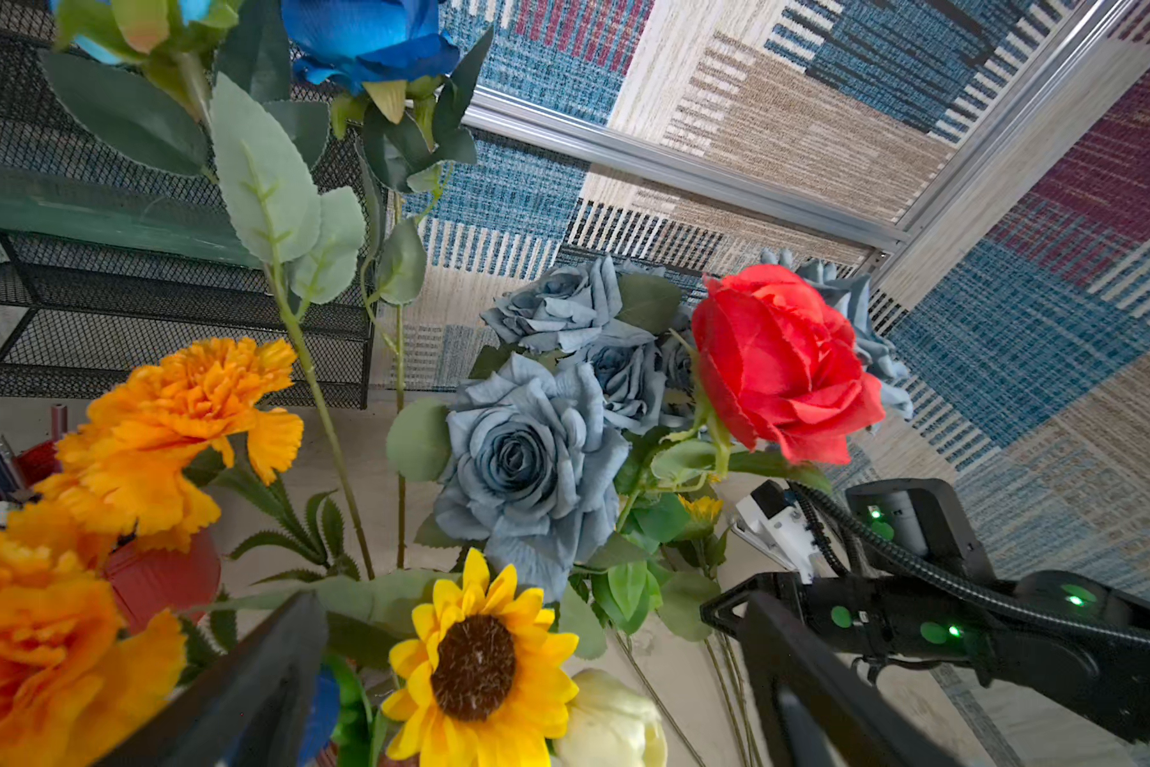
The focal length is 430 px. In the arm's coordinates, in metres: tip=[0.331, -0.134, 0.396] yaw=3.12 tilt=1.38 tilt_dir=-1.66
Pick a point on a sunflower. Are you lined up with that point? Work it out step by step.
Sunflower: at (483, 663)
Spot straight below the gripper: (464, 734)
Offset right in the image ≈ 0.004 m
Offset up in the image ≈ 0.019 m
Image right, in the arm's axes = (cos(yaw), sin(yaw)) = (cos(3.12), sin(3.12)) = (-1.000, 0.022)
Image up, in the arm's axes = (-sin(yaw), cos(yaw)) = (-0.022, -1.000)
Move = offset right × image right + offset up × image up = 0.004 × (-1.000, 0.022) + 0.019 × (-0.022, -1.000) = (-0.004, -0.019) m
New position = tip + move = (0.331, -0.134) + (-0.004, -0.019) = (0.327, -0.153) m
Distance to move = √((-0.004)² + (-0.019)²) = 0.019 m
Lined up (within 0.02 m)? 0.019 < 0.02, so yes
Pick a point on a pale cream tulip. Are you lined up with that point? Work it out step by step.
Pale cream tulip: at (608, 723)
Spot straight below the gripper: (464, 734)
Offset right in the image ≈ 0.053 m
Offset up in the image ≈ 0.006 m
Image right, in the arm's axes = (cos(yaw), sin(yaw)) = (cos(3.12), sin(3.12)) = (-1.000, 0.022)
Image up, in the arm's axes = (-sin(yaw), cos(yaw)) = (-0.022, -1.000)
Move = offset right × image right + offset up × image up = 0.053 × (-1.000, 0.022) + 0.006 × (-0.022, -1.000) = (-0.053, -0.005) m
New position = tip + move = (0.331, -0.134) + (-0.053, -0.005) = (0.278, -0.139) m
Distance to move = √((-0.053)² + (-0.005)²) = 0.053 m
Lined up (within 0.02 m)? 0.053 ≥ 0.02, so no
